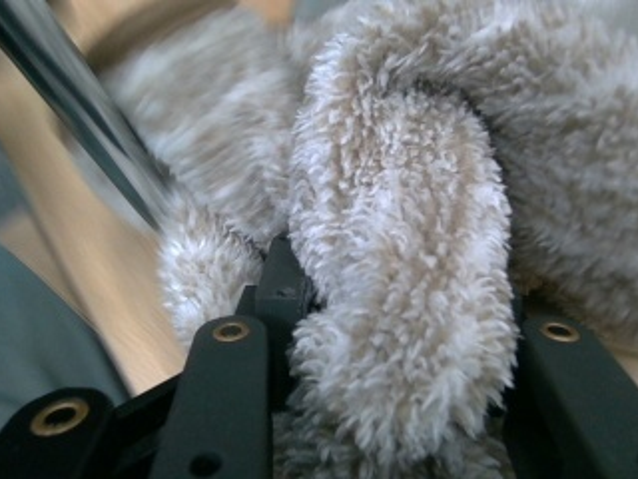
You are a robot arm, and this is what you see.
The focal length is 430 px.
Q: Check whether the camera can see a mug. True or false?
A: false
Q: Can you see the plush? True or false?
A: true
